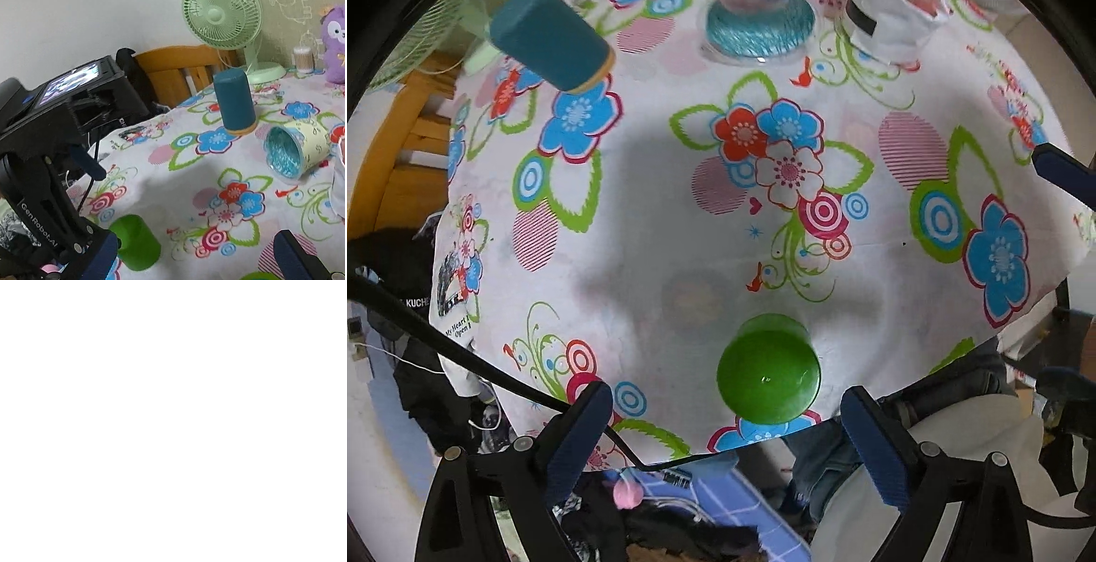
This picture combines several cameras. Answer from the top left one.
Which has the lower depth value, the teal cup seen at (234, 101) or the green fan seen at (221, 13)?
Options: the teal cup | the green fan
the teal cup
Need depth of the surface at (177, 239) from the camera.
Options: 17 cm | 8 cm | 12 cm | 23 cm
23 cm
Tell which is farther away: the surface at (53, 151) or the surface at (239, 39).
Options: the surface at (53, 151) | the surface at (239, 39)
the surface at (239, 39)
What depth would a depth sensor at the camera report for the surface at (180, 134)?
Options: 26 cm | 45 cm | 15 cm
45 cm
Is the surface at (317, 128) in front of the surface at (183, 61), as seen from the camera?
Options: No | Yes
Yes
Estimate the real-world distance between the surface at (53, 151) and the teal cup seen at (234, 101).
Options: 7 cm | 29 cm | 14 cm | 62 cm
29 cm
